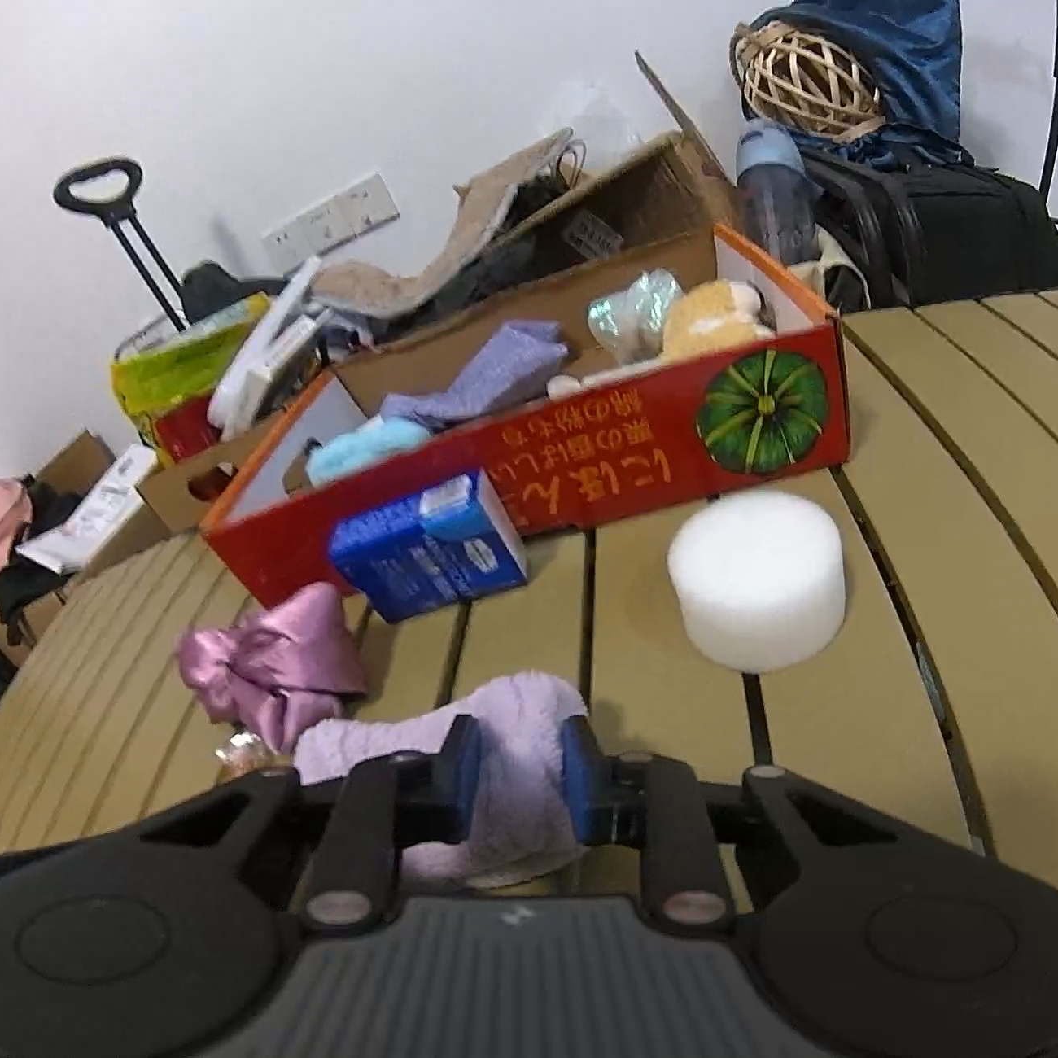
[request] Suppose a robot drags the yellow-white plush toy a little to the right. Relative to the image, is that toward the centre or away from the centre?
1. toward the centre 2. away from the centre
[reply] 2
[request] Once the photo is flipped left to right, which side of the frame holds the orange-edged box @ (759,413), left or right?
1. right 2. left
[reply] 2
